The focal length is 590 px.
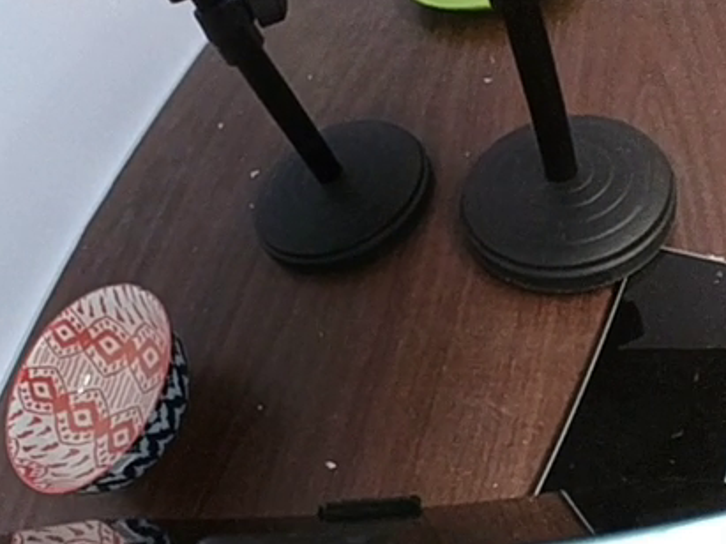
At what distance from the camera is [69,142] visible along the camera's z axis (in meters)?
0.476

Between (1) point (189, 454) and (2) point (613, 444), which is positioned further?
(1) point (189, 454)

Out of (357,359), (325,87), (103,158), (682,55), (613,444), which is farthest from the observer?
(103,158)

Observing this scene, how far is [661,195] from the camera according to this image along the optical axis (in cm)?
25.4

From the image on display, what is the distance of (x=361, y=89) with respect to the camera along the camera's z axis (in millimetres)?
426

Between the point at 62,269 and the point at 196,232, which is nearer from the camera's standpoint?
the point at 196,232

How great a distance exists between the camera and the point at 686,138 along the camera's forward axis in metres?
0.296

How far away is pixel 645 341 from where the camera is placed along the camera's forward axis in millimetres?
235

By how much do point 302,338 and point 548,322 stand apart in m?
0.127

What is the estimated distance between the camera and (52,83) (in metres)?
0.455

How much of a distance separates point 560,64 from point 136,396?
0.338 metres

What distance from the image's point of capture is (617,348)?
0.782ft

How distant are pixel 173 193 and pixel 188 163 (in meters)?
0.032

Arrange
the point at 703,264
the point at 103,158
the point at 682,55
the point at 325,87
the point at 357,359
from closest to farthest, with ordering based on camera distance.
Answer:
the point at 703,264
the point at 357,359
the point at 682,55
the point at 325,87
the point at 103,158

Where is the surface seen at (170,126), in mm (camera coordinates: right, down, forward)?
(-172, -132, 505)

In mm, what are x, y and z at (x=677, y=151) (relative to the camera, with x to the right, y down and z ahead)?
(173, -69, 293)

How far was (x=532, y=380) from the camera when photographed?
25.1 cm

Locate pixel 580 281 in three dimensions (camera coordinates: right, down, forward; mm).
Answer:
(98, 3, 255)

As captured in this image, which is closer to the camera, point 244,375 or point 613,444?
point 613,444

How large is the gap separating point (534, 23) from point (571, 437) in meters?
0.165

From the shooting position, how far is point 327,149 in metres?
0.328

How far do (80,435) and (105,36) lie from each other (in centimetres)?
38.4

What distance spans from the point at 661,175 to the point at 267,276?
0.732 feet
